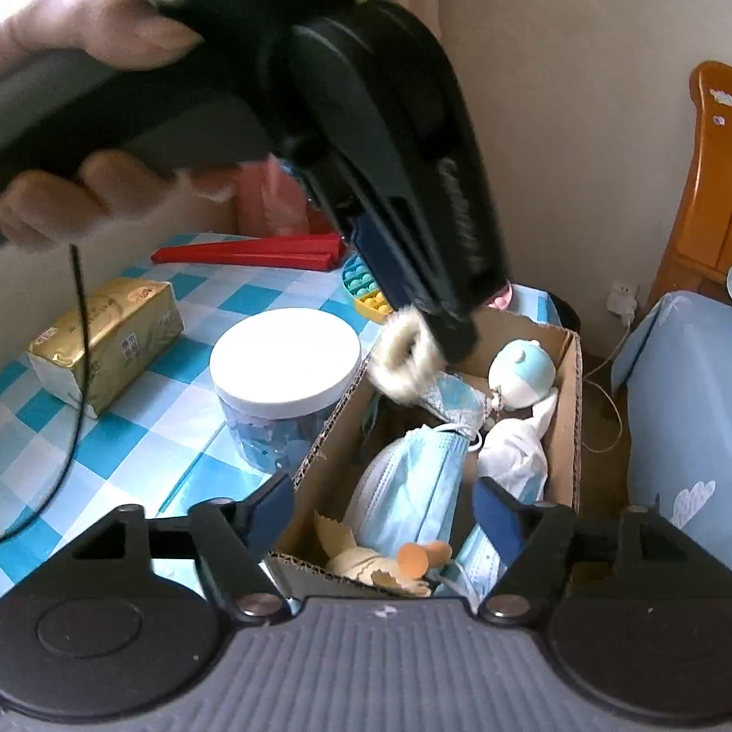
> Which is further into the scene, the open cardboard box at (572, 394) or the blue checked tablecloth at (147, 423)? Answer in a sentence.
Of the pair the open cardboard box at (572, 394) and the blue checked tablecloth at (147, 423), the one farther out is the blue checked tablecloth.
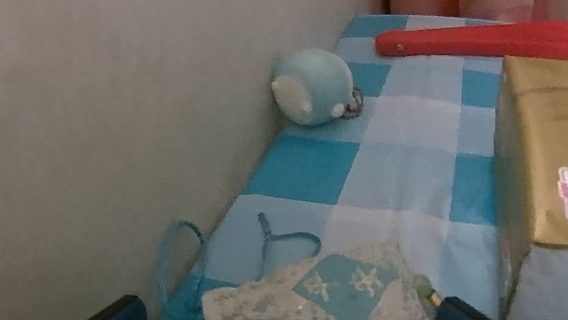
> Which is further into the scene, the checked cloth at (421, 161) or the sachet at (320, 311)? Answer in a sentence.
Of the pair the checked cloth at (421, 161) and the sachet at (320, 311), the one farther out is the checked cloth.
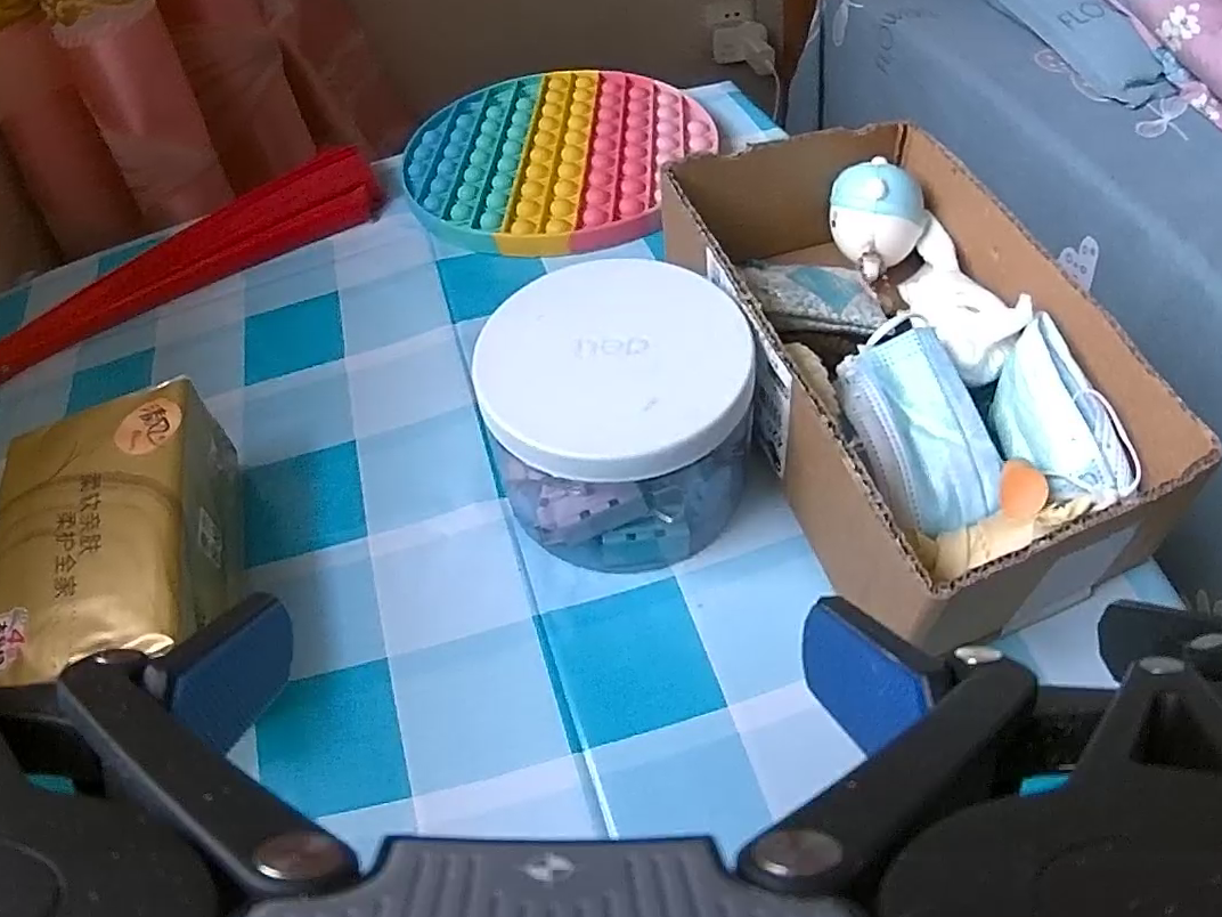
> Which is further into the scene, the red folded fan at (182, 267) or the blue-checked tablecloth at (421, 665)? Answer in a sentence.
Of the pair the red folded fan at (182, 267) and the blue-checked tablecloth at (421, 665), the one farther out is the red folded fan.
